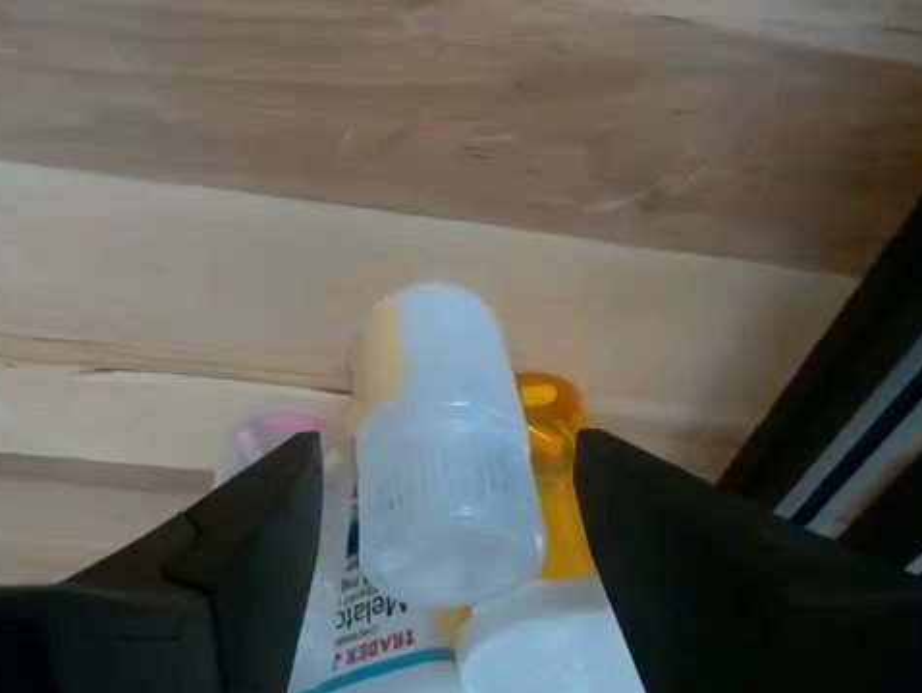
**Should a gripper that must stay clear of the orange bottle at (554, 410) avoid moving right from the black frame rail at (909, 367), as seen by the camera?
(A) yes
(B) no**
(B)

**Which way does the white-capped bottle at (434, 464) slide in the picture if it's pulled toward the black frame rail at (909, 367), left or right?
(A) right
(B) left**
(A)

